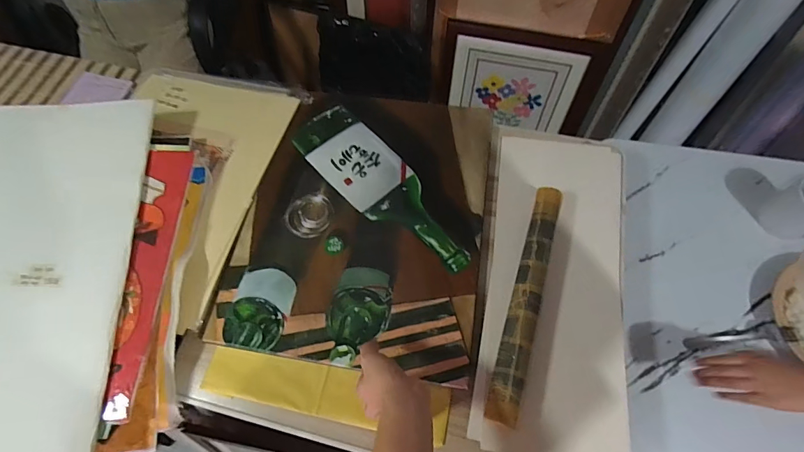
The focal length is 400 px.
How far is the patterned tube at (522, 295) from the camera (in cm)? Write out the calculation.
Endpoints: (550, 187), (499, 423)
Actual size ≈ 36.1 cm
Size in the image = √((550 − 499)² + (423 − 187)²) = 241 px
Distance = focal length × actual size ÷ size in the image = 400 × 36.1 ÷ 241 = 59.9 cm
